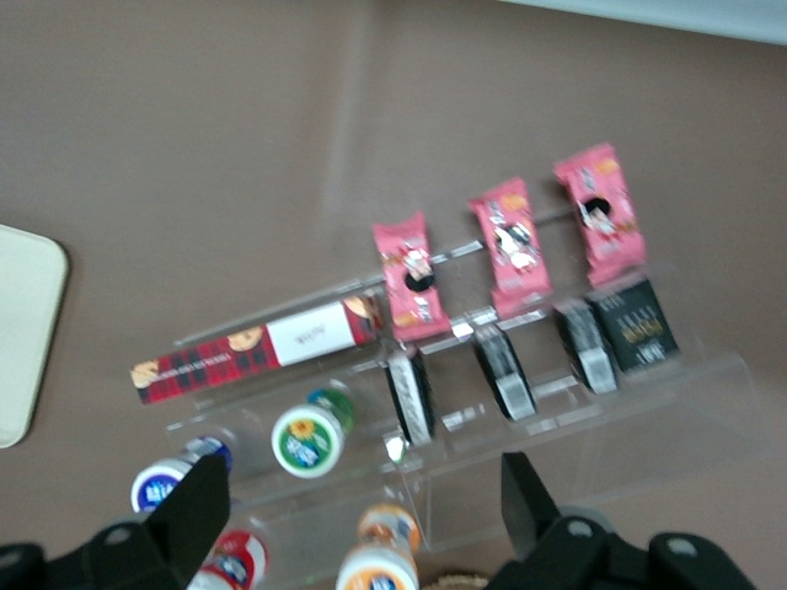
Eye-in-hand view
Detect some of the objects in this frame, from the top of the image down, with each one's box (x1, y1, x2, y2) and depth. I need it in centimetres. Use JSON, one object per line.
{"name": "pink snack packet", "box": [555, 144, 646, 288], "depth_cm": 45.5}
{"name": "pink snack packet", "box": [469, 178, 552, 317], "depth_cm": 46.3}
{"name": "clear acrylic display stand", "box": [167, 210, 767, 589], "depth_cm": 51.3}
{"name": "pink snack packet", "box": [373, 211, 451, 342], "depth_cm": 47.4}
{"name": "white plastic tray", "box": [0, 226, 68, 447], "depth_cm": 57.5}
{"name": "small black box", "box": [587, 277, 679, 372], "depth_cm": 40.3}
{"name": "red plaid cookie box", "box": [130, 296, 382, 404], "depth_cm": 43.1}
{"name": "small black box", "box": [555, 299, 617, 393], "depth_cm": 38.4}
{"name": "small black box", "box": [473, 324, 536, 420], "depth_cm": 39.0}
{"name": "small black box", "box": [385, 347, 435, 446], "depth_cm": 39.7}
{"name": "orange labeled white bottle", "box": [336, 504, 421, 590], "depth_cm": 35.0}
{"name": "red labeled white bottle", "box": [188, 530, 267, 590], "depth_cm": 36.3}

